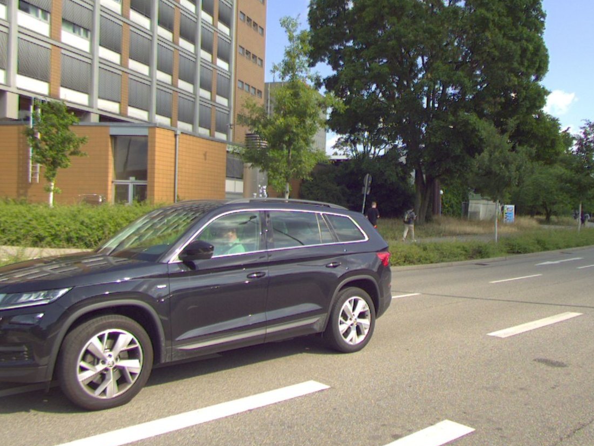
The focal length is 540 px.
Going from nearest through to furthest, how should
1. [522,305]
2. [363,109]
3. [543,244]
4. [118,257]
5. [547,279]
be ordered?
1. [118,257]
2. [522,305]
3. [547,279]
4. [543,244]
5. [363,109]

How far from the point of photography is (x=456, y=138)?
96.7 feet

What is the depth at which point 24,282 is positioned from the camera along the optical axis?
164 inches

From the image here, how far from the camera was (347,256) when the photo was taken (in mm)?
5988

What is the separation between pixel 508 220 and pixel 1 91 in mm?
36101

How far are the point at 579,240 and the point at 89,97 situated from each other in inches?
1265

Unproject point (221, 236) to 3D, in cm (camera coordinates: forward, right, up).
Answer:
(550, -77, -14)

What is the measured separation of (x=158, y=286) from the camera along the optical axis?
4426 millimetres

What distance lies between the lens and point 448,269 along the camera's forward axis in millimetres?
15581

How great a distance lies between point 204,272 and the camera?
4747 millimetres

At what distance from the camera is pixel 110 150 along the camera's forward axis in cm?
2617

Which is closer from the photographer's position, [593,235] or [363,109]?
[593,235]

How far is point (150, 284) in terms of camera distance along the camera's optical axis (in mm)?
4425

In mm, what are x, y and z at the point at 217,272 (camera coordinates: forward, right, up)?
(4792, -708, -418)

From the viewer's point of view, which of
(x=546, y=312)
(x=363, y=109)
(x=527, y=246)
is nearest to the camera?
(x=546, y=312)

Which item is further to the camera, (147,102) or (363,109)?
(147,102)

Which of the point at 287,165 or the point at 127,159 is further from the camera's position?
the point at 127,159

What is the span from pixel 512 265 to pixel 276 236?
46.2 feet

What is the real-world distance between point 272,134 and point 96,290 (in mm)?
9240

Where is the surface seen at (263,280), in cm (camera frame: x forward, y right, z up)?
(510, -31, -52)

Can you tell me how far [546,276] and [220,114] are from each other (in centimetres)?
4567

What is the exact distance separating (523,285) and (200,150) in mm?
20232

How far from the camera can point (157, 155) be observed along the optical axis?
2560 cm
